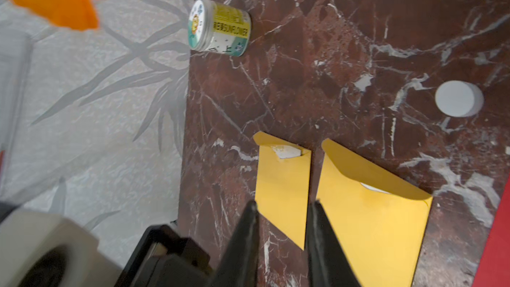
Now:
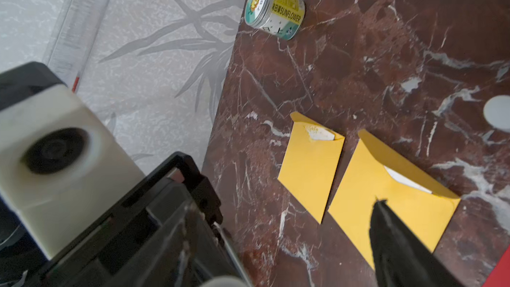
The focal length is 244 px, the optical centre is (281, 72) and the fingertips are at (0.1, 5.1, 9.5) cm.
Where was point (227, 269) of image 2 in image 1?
out of view
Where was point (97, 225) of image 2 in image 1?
out of view
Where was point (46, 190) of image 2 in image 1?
out of view
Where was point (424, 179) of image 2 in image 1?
[394, 182]
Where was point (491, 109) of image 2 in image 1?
[442, 97]
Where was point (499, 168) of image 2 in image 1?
[462, 156]
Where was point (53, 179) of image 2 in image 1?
out of view
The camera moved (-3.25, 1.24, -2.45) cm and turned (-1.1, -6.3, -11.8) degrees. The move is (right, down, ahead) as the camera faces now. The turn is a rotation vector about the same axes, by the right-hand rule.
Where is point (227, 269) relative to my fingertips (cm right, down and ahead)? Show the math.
In image 1: out of view, so can't triangulate
Depth by eye ≈ 10.2 cm
Right of the camera ≈ -2.3 cm
Down from the camera ≈ 7.7 cm
From the fingertips = (right, down, depth) − fingertips = (-2.3, 7.7, 10.2) − (0.1, 5.1, 9.5) = (-2.4, 2.6, 0.7) cm
Would the fingertips close on that exact spot? no
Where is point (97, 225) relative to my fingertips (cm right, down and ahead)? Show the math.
In image 1: out of view, so can't triangulate
Depth by eye ≈ 12.9 cm
Right of the camera ≈ -9.8 cm
Down from the camera ≈ 7.6 cm
From the fingertips = (right, down, depth) − fingertips = (-9.8, 7.6, 12.9) − (0.1, 5.1, 9.5) = (-9.9, 2.5, 3.4) cm
Would the fingertips close on that exact spot? no
